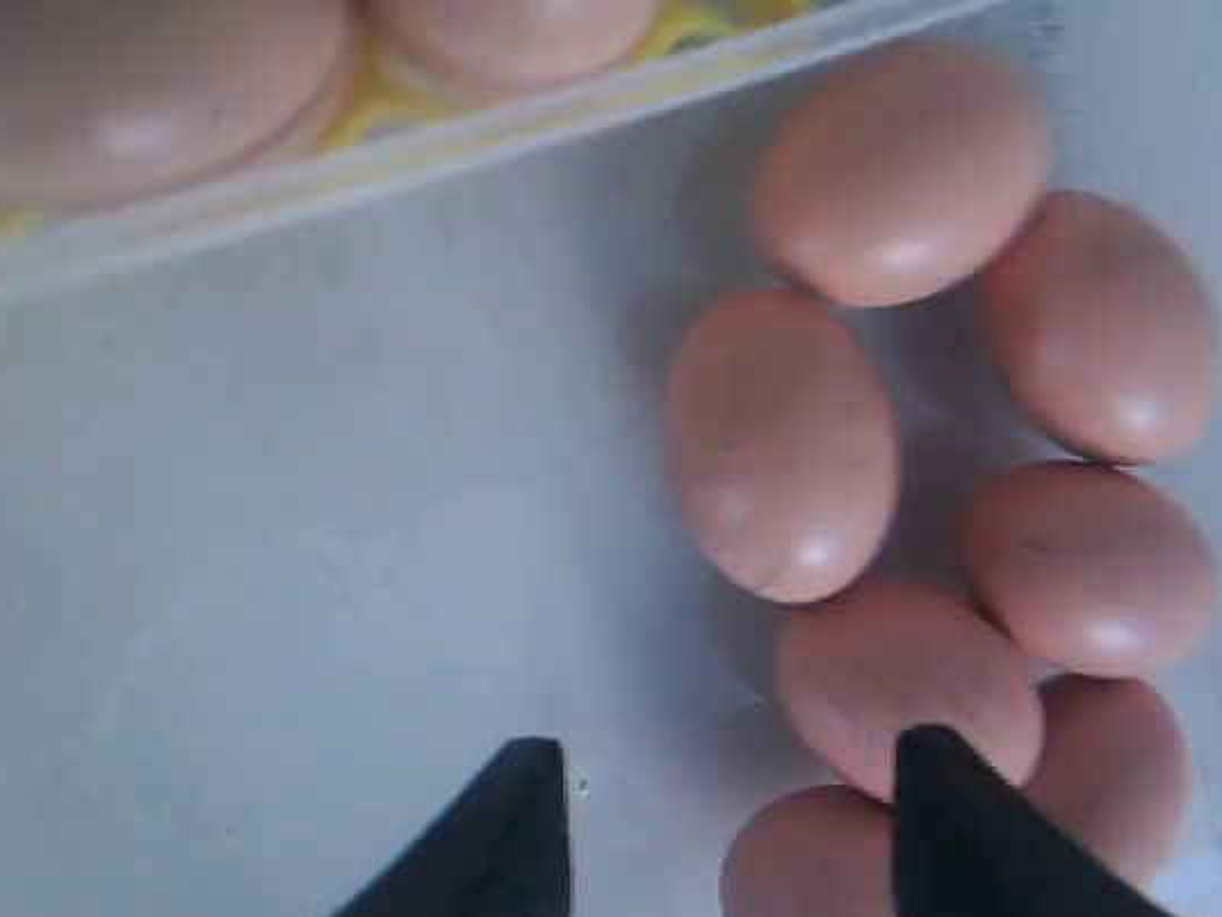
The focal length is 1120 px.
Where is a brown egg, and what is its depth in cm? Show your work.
Position in the image: (776, 416)
Endpoints: (780, 293), (780, 601)
Apparent size = 601 - 293 = 308 px
Actual size: about 5.5 cm
Distance from the camera = focal length * actual size / apparent size = 1120 * 5.5 / 308 = 20.0 cm
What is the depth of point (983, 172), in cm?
19.0
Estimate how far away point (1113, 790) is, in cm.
23.2
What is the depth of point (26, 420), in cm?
19.2
